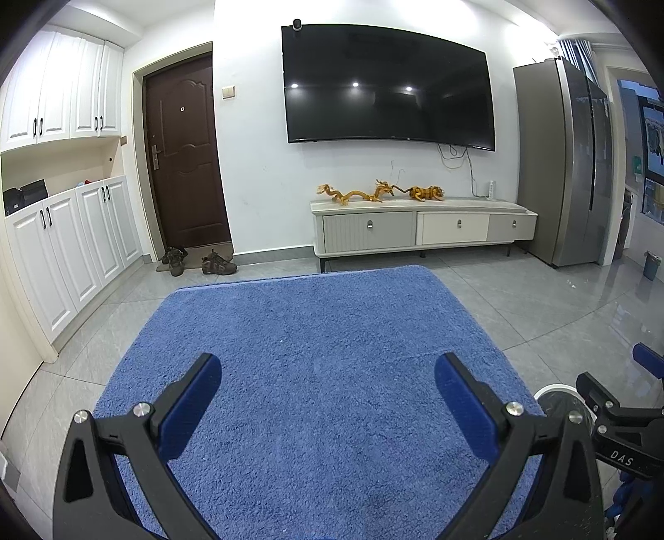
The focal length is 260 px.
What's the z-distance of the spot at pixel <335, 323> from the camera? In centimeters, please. Around 39.6 centimeters.
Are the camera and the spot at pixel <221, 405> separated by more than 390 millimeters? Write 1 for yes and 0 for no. 0
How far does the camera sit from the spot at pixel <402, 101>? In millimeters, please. Around 1324 millimeters.
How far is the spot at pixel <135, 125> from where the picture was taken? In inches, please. Around 61.1 inches.
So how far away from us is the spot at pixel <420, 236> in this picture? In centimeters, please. Around 154.3 centimeters.
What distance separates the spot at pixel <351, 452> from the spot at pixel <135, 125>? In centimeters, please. Around 282.1 centimeters.
